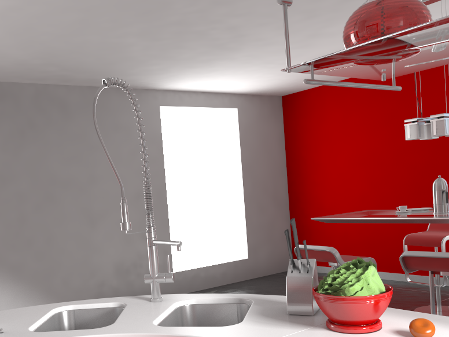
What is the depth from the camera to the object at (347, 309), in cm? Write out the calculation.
Edge pixels: (312, 296), (392, 293)
Physical size across the view ≈ 24.1 cm
Size in the image = sqrt((392 - 312)^2 + (296 - 293)^2) = 80 px
Focal length ≈ 510 px
Distance = focal length * physical size / size in the image = 510 * 24.1 / 80 = 153.6 cm
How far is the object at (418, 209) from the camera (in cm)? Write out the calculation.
Edge pixels: (406, 209), (432, 209)
Physical size across the view ≈ 22.2 cm
Size in the image = 432 - 406 = 26 px
Distance = focal length * physical size / size in the image = 510 * 22.2 / 26 = 435.5 cm
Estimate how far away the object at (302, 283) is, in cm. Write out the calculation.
Edge pixels: (302, 259), (303, 315)
Physical size across the view ≈ 19.6 cm
Size in the image = sqrt((303 - 302)^2 + (315 - 259)^2) = 56 px
Distance = focal length * physical size / size in the image = 510 * 19.6 / 56 = 178.5 cm
